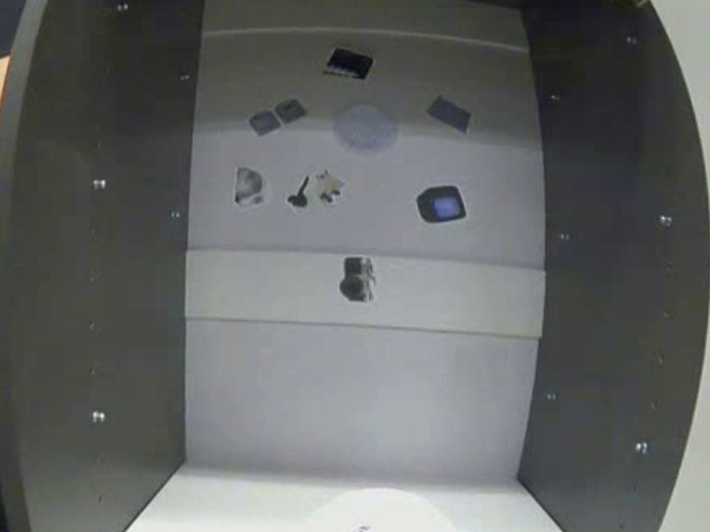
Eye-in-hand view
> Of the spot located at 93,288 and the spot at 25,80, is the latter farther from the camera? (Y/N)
N
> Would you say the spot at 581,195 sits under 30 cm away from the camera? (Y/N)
N
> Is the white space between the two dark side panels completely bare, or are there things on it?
It isn't bare; several small cut-out pictures or objects are scattered over its upper part.
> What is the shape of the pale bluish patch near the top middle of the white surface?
It is roughly round, like a slightly squashed circle.
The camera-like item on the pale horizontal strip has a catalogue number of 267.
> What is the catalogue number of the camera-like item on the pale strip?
It is 267.
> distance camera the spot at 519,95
about 54.8 cm
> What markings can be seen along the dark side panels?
They have small shiny metal fittings and rows of small holes.
